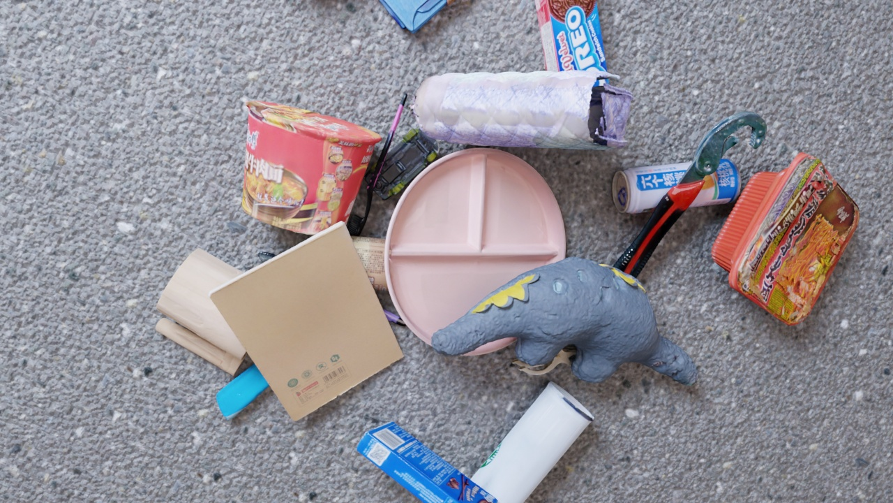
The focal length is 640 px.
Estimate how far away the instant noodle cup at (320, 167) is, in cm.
66.4
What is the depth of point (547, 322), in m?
0.67
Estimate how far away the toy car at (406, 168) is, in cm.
71.5
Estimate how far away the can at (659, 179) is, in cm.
74.6
